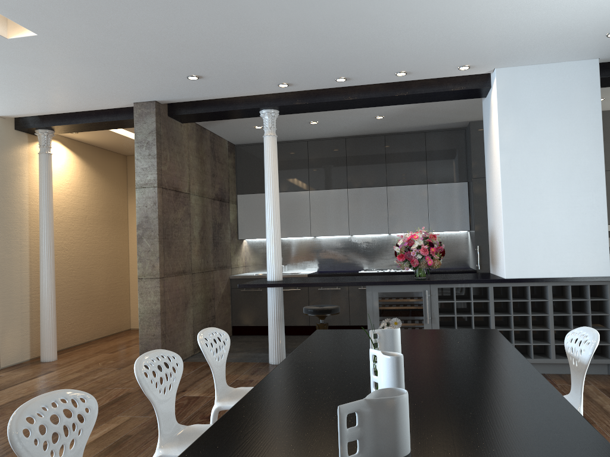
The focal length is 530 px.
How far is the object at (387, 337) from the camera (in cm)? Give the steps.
Endpoints: (386, 317), (386, 351)
Physical size ~ 15.6 cm
Apparent size = 351 - 317 = 34 px
Depth = focal length * physical size / apparent size = 530 * 15.6 / 34 = 243.2 cm
